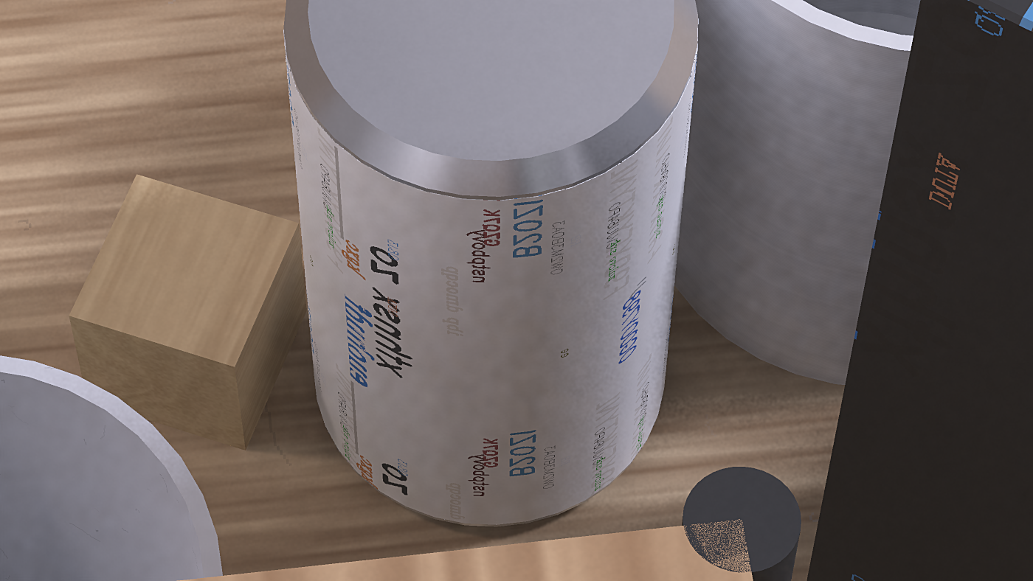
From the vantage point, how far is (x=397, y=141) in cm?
51.2

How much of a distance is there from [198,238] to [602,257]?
101 mm

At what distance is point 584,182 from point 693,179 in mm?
93

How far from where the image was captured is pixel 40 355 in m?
0.632

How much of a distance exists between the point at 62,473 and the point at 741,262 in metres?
0.133

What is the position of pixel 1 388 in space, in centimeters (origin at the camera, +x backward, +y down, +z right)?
(-54.5, 1.6, -8.5)

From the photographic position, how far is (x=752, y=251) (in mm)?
604

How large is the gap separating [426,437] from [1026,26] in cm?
20.5

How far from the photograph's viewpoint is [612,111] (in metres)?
0.515

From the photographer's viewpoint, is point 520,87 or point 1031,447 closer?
point 1031,447

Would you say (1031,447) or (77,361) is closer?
(1031,447)

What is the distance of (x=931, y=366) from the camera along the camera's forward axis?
0.477 metres

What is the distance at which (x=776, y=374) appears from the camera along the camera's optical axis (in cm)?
63.1

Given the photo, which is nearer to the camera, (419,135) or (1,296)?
(419,135)

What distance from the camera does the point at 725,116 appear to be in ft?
1.893

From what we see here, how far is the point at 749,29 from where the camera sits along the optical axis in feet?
1.807

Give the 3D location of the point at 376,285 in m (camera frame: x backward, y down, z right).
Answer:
(-0.546, -0.001, -0.023)
